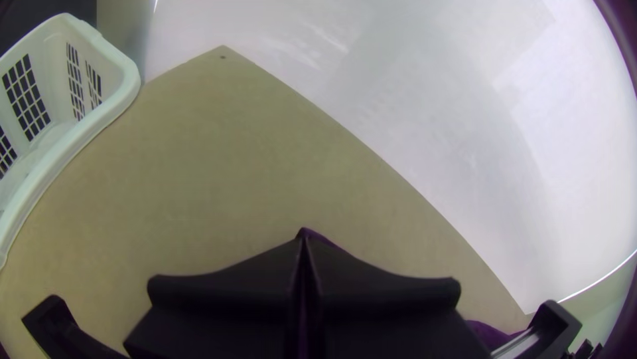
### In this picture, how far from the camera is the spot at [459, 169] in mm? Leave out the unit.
365

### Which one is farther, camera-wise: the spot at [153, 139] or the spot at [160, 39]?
spot at [160, 39]

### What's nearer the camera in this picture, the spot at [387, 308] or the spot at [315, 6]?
spot at [387, 308]

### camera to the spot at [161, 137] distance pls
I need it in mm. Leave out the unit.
170

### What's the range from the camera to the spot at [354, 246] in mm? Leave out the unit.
209

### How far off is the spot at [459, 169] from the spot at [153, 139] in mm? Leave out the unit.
474

